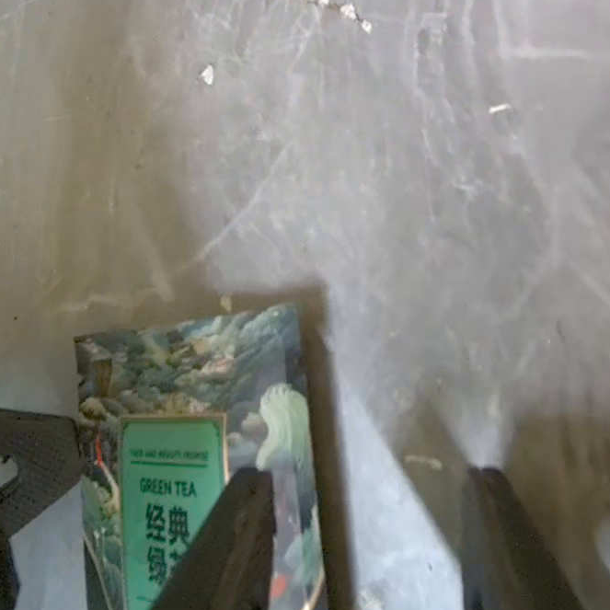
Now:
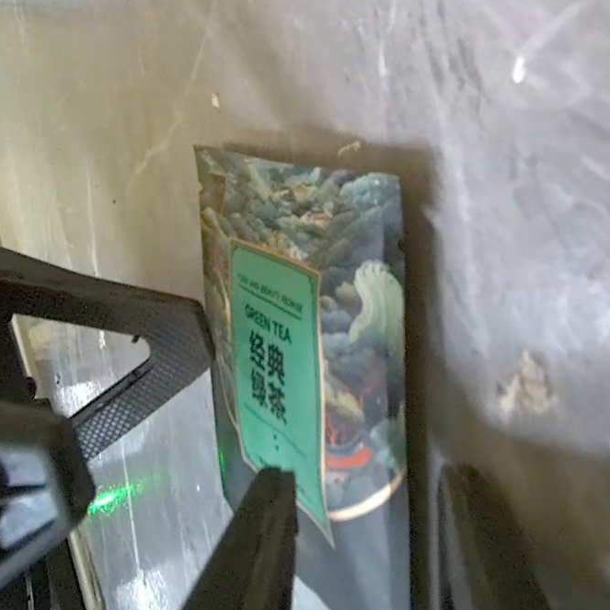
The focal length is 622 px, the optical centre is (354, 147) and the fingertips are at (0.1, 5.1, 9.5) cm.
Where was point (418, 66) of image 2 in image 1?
[545, 435]
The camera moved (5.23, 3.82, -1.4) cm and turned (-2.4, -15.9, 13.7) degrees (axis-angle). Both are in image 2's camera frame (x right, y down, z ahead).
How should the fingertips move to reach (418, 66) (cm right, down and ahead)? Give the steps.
Same point in image 1: (545, 435)
Lens distortion: small
With the camera's turn undone = (545, 435) rotated by (2.4, 15.9, -13.7) degrees = (823, 363)
Disparity in x = 823 - 418 = 405 px
Pixels from centre = 823 - 354 = 469 px
Depth = (focal length * move right - pixels from centre * move ahead) / disparity = (622 * 5.23 - 469 * (-1.4)) / 405 = (3253.06 - (-656.6)) / 405 = 3909.66 / 405 = 9.7 cm
Right of the camera = (x - centre x) * depth / focal length = (418 - 354) * 9.7 / 622 = 1.0 cm
Down from the camera = (y - centre y) * depth / focal length = (66 - 147) * 9.7 / 622 = -1.3 cm
From the fingertips = (right, down, depth) - fingertips = (1.0, -1.3, 9.7) - (0.1, 5.1, 9.5) = (0.9, -6.4, 0.2) cm
Between the fingers? no
